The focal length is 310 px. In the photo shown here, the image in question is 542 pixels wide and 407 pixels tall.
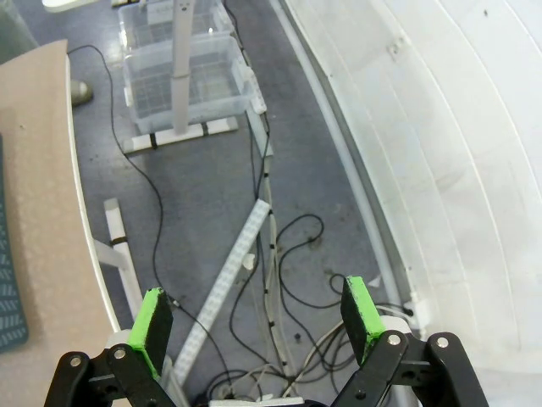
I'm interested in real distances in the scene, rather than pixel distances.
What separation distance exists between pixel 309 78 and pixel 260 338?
1.261 metres

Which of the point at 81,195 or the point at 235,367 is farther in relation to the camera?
the point at 235,367

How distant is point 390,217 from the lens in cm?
129.3

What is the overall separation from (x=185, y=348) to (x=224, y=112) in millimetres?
979

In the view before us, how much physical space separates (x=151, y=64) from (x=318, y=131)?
0.855m

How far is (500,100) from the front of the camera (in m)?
0.657

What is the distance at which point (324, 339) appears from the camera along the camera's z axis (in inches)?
47.27

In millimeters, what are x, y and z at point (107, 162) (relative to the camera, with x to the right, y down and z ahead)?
(-686, -211, 1165)

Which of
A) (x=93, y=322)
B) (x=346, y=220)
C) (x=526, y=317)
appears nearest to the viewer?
(x=93, y=322)

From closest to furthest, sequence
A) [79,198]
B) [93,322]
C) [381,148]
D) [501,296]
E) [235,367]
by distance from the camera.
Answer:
[93,322]
[79,198]
[501,296]
[235,367]
[381,148]

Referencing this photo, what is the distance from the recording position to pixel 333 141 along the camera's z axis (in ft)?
4.699

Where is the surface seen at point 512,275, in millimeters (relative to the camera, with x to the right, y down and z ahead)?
(761, 197, 743)

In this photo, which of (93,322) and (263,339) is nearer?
(93,322)

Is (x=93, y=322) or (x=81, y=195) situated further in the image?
(x=81, y=195)

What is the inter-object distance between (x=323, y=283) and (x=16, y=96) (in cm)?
121.0

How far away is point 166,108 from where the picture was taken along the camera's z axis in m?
1.242

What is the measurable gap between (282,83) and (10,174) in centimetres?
136.4

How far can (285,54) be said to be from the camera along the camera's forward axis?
1.502m

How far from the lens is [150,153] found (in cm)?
121.6

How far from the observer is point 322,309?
4.039ft

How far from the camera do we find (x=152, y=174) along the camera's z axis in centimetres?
119.9

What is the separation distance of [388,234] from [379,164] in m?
0.313

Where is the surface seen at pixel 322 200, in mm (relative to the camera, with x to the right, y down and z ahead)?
(225, -53, 1346)
